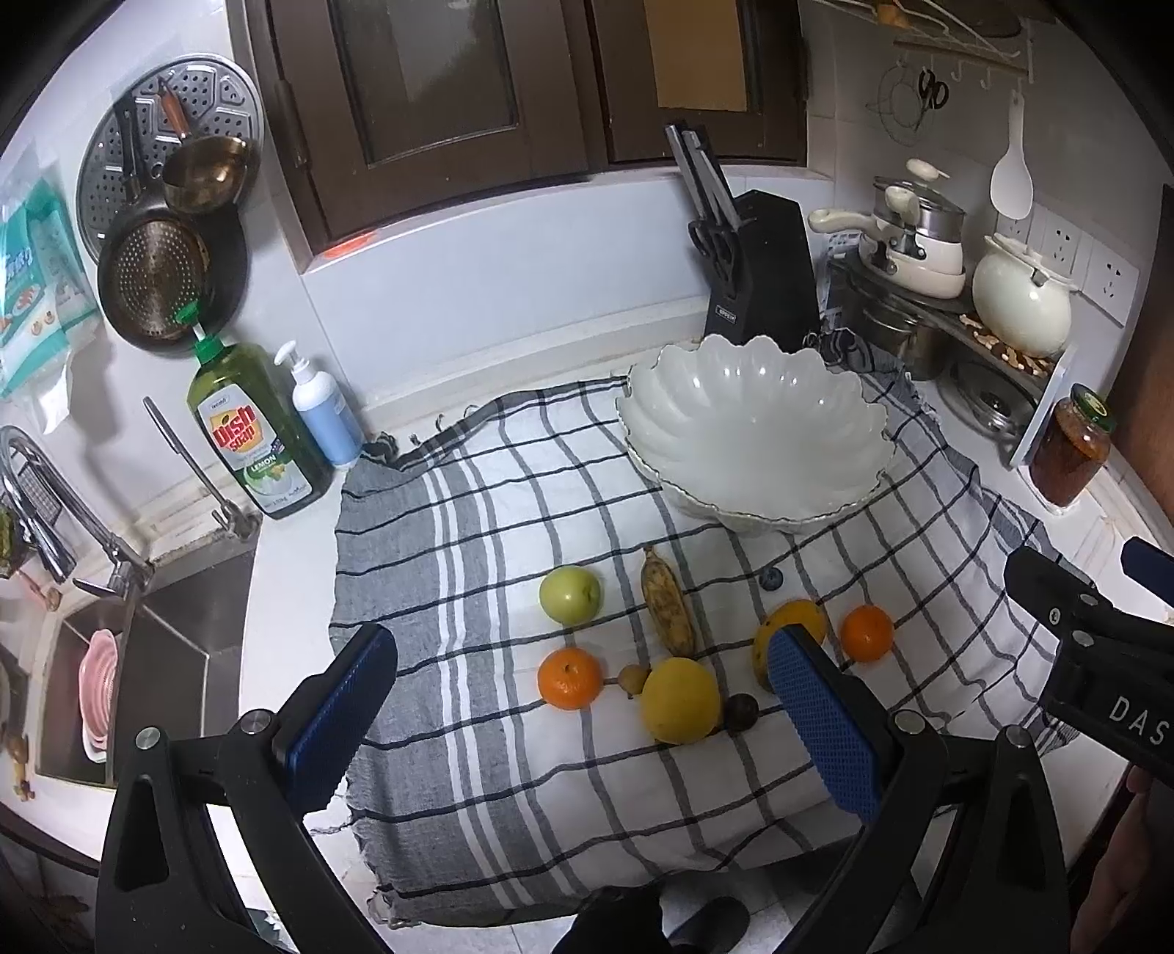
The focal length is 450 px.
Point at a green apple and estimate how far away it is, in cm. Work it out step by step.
Position in the image: (569, 594)
Opposite edges: (539, 595), (601, 595)
Apparent size = 601 − 539 = 62 px
Real size ≈ 4.9 cm
Depth = focal length × real size ÷ apparent size = 450 × 4.9 ÷ 62 = 35.6 cm
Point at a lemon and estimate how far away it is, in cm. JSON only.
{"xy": [679, 700], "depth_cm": 26.6}
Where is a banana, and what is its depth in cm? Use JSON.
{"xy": [662, 594], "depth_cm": 34.6}
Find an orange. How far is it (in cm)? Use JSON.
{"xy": [569, 674], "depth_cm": 30.0}
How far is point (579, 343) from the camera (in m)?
0.59
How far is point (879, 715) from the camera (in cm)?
6.5
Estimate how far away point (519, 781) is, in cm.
28.1
